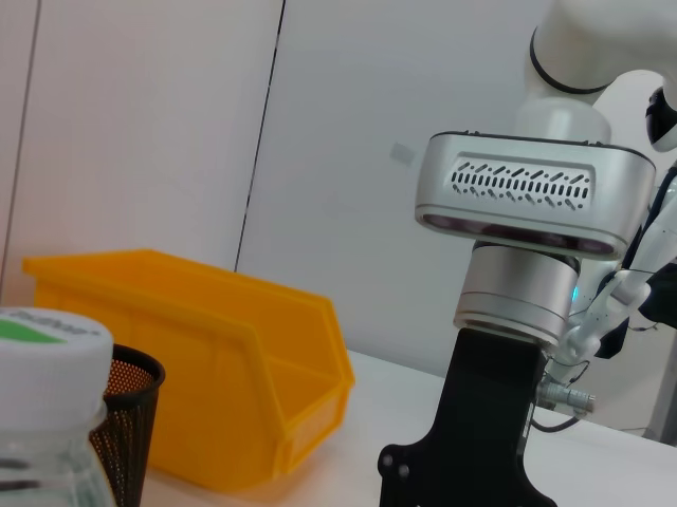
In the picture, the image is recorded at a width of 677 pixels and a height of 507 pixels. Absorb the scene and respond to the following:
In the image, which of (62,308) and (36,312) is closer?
(36,312)

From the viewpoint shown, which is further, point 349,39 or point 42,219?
point 349,39

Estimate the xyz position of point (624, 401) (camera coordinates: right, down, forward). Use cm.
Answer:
(117.7, 58.7, 261.7)

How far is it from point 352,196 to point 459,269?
0.168 metres

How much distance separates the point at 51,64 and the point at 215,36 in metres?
0.247

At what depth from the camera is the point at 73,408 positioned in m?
0.135

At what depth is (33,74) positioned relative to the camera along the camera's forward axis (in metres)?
0.502

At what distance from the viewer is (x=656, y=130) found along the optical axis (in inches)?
73.75

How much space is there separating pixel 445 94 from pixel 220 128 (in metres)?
0.281

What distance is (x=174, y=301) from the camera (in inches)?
16.36

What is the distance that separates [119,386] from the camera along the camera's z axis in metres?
0.366

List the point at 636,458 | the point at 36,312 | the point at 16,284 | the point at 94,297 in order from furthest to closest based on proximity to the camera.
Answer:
the point at 636,458 > the point at 16,284 > the point at 94,297 > the point at 36,312

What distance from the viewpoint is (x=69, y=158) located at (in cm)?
55.6

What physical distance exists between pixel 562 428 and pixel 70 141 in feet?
1.845

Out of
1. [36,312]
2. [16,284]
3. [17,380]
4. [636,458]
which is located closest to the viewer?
[17,380]

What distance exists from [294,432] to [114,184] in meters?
0.332

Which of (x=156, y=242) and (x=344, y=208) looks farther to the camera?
(x=344, y=208)

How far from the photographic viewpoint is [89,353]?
0.446ft

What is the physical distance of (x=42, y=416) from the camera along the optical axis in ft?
0.429

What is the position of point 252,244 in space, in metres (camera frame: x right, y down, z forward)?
(-0.111, -0.017, 0.900)

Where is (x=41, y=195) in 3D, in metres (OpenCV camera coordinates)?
(-0.239, -0.050, 0.537)

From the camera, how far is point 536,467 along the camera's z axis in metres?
0.577

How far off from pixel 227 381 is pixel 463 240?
477 millimetres
